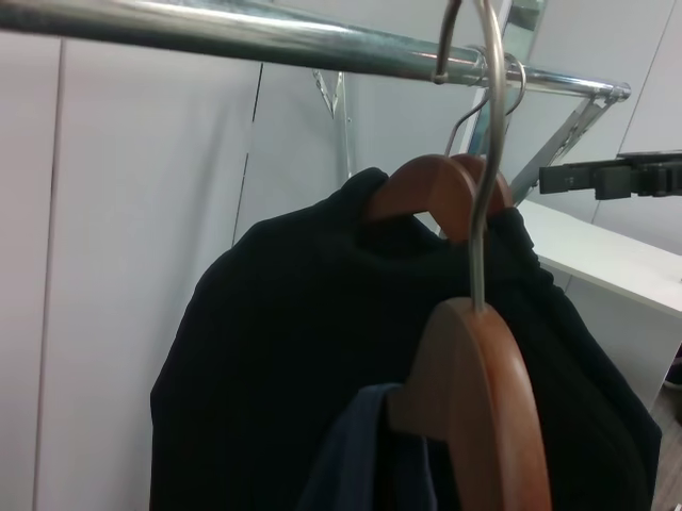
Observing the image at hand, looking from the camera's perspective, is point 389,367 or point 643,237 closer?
point 389,367

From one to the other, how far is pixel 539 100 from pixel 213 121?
1.466 meters

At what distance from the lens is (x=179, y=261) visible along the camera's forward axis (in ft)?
4.028

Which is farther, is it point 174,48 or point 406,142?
point 406,142

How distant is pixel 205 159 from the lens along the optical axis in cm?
117.6

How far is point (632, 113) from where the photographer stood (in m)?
2.119

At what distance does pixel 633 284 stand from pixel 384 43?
1.567 m

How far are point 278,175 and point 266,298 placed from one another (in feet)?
2.181

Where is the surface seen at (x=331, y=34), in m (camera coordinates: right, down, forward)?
(-0.004, -0.119, 0.341)

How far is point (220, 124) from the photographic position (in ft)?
3.845

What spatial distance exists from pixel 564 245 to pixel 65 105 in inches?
56.93

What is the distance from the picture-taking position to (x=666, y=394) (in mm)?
2525

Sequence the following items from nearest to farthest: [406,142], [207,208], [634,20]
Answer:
[406,142], [207,208], [634,20]

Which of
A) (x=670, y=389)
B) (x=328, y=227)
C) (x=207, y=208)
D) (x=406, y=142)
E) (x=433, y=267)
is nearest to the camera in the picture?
(x=433, y=267)

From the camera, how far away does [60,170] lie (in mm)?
939

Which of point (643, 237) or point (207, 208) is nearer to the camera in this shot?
point (207, 208)

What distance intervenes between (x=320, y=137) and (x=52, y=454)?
728 millimetres

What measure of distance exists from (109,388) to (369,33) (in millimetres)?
1016

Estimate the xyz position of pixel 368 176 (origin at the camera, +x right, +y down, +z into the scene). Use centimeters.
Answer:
(2.5, -7.7, 57.8)

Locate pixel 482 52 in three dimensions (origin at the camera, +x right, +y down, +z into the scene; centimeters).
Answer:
(10.5, -15.6, 48.6)

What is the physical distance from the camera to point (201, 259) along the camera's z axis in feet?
4.191

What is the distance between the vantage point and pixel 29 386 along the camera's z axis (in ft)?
3.443

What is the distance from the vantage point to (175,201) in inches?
45.48
